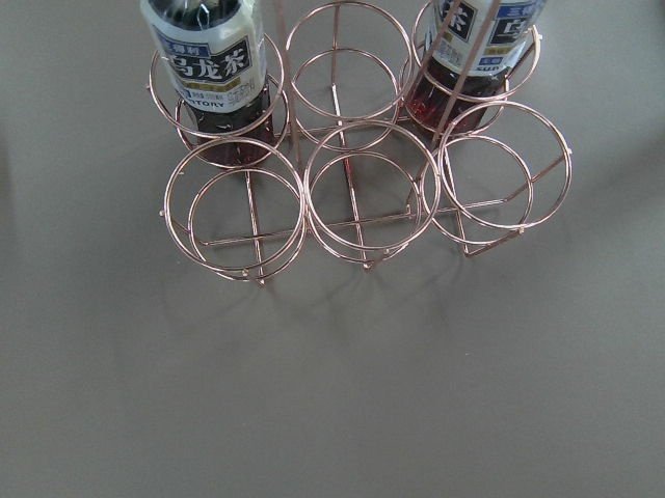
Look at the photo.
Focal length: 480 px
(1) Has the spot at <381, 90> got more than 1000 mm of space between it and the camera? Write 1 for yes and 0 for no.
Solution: 0
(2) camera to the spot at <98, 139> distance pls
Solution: ~422 mm
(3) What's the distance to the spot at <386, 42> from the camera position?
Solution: ~447 mm
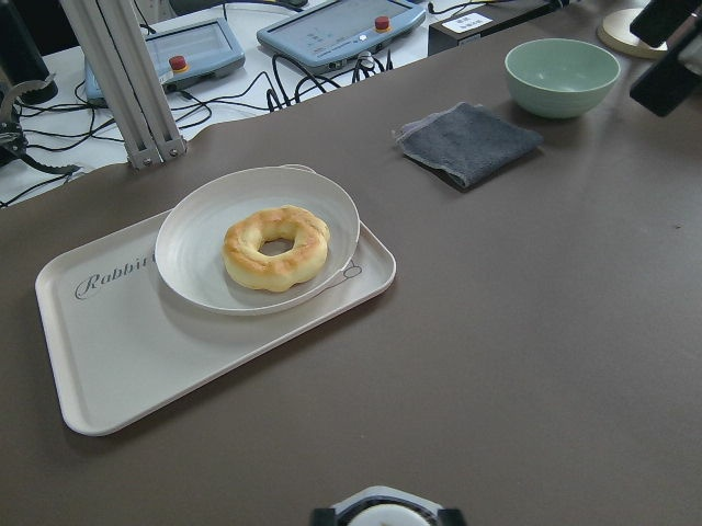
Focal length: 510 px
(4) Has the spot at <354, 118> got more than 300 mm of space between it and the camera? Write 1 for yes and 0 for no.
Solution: 1
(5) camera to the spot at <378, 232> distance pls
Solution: ~523 mm
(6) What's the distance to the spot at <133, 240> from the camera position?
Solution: ~536 mm
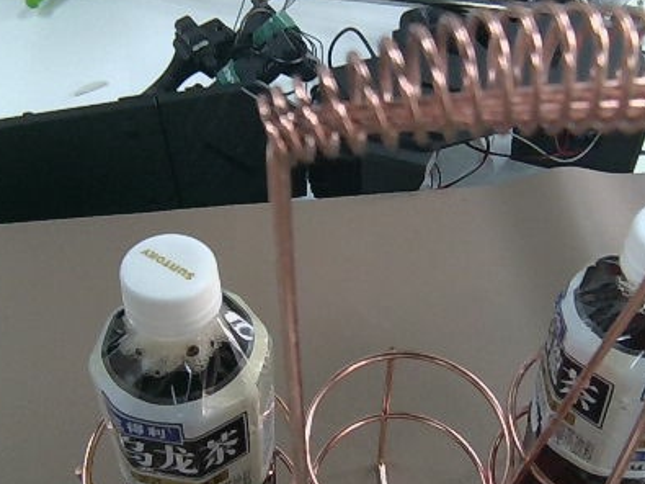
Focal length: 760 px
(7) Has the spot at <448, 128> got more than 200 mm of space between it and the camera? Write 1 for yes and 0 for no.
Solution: 0
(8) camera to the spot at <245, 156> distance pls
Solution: ~603 mm
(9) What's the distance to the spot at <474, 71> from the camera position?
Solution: ~121 mm
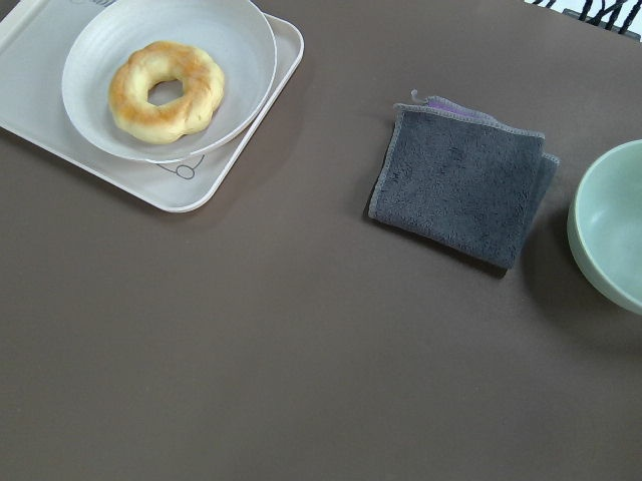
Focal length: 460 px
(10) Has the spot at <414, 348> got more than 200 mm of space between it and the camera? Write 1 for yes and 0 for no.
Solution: 1
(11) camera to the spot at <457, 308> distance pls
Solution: ~358 mm
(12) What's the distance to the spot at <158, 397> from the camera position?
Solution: ~350 mm
